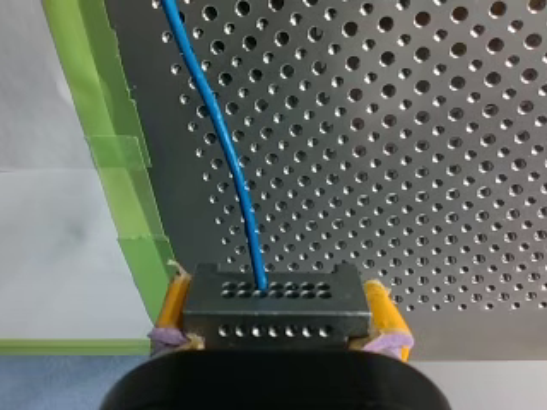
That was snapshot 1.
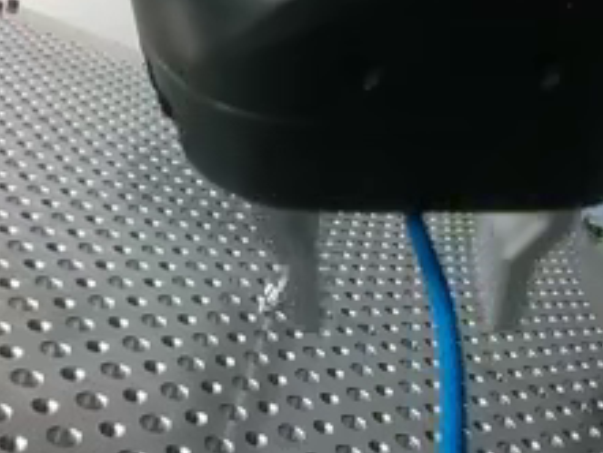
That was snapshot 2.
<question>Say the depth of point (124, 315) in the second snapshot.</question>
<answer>30.2cm</answer>
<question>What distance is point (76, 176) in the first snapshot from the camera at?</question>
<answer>38.8cm</answer>
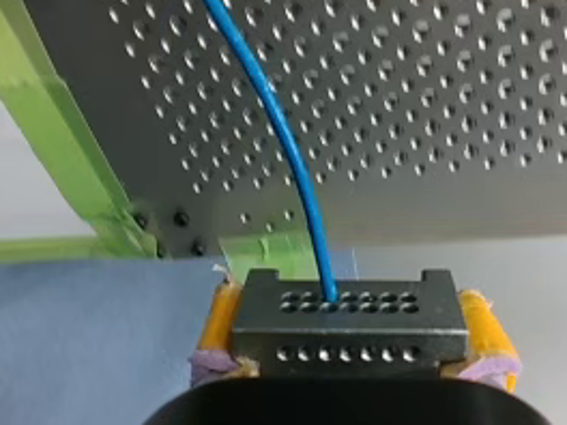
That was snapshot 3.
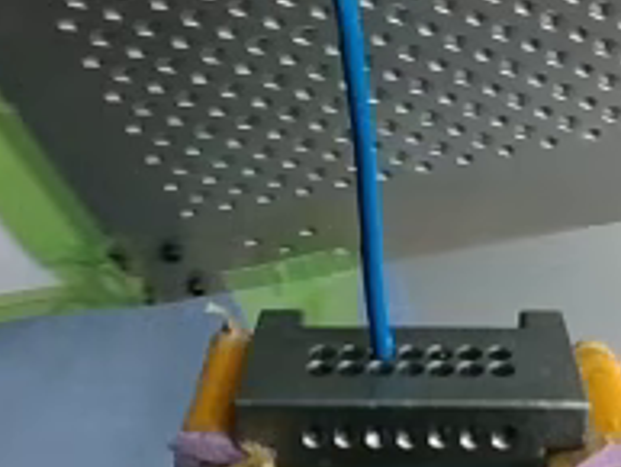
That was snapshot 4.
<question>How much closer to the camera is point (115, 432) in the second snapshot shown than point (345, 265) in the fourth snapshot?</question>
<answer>27.4cm</answer>
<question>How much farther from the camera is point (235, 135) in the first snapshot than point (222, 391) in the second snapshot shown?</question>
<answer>7.7cm</answer>
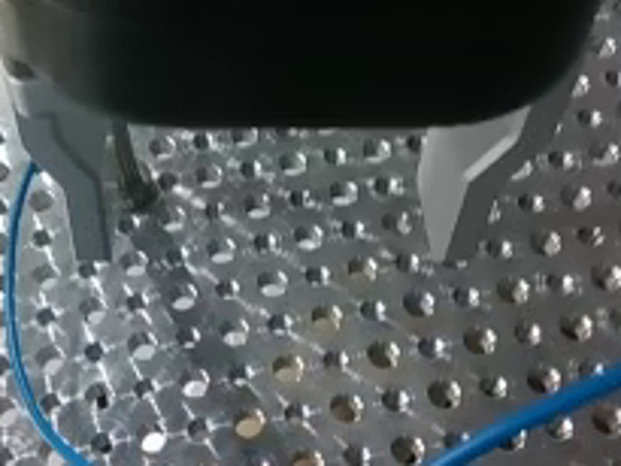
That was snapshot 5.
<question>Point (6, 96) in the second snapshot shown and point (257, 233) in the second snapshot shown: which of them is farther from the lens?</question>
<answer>point (6, 96) in the second snapshot shown</answer>
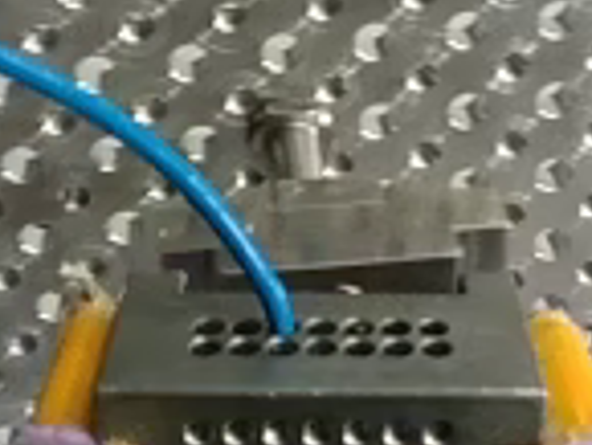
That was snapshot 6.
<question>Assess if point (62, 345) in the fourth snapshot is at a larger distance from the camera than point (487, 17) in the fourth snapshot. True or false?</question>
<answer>true</answer>
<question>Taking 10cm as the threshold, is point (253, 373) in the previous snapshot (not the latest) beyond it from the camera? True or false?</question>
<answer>true</answer>
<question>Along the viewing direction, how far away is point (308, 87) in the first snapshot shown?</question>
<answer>32.4cm</answer>
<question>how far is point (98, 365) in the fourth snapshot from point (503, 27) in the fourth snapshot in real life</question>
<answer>40.3cm</answer>
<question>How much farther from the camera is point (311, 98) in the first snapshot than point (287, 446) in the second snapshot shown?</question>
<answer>6.9cm</answer>
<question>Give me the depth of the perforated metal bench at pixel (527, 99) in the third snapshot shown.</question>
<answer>33.4cm</answer>
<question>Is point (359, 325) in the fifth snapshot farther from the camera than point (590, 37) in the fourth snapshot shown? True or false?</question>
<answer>false</answer>
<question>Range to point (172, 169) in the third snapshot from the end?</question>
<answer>46.4cm</answer>
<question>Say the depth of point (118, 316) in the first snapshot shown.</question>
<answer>47.6cm</answer>
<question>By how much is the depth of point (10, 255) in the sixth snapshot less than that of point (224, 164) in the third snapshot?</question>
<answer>11.3cm</answer>
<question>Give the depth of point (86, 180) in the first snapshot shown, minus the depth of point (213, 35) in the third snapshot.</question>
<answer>5.5cm</answer>
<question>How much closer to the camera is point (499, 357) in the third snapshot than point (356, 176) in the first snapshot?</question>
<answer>25.0cm</answer>
